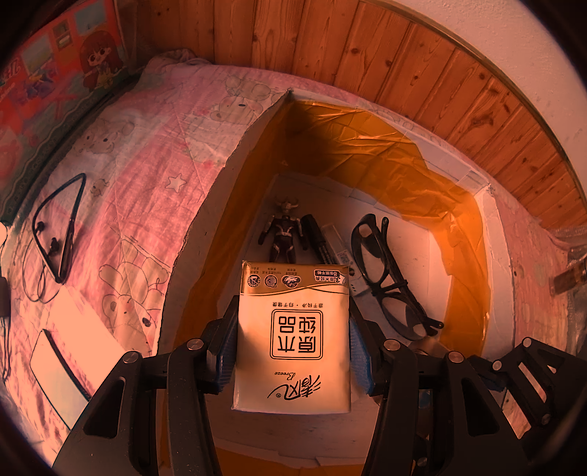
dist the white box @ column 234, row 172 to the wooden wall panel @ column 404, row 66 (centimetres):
39.0
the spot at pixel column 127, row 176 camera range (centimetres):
23.1
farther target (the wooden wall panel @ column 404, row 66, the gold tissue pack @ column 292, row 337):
wooden wall panel
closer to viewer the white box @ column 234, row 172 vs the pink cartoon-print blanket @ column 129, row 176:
white box
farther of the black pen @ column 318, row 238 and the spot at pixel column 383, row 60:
spot at pixel column 383, row 60
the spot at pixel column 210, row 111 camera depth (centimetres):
29.3
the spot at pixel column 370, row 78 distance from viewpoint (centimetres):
32.5
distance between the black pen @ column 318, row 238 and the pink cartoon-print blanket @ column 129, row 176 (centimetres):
25.1
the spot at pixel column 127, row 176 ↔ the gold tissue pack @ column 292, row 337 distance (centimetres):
28.3
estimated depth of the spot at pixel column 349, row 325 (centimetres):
9.8
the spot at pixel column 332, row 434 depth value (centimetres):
15.9
